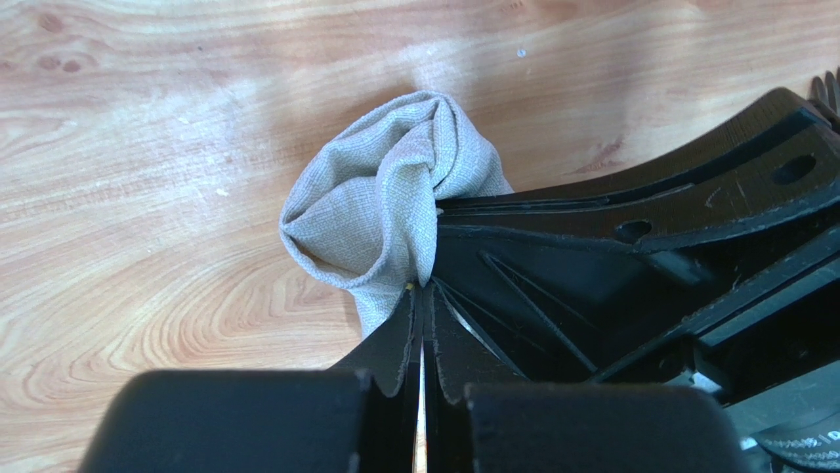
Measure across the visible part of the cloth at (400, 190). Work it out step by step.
Actual size ≈ 7.2 cm
Opposite edges: (309, 273), (473, 126)
Apparent size = √((473 - 309)² + (273 - 126)²) = 220 px
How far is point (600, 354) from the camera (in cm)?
12.3
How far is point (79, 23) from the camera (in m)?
0.120
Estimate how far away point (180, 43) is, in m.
0.128
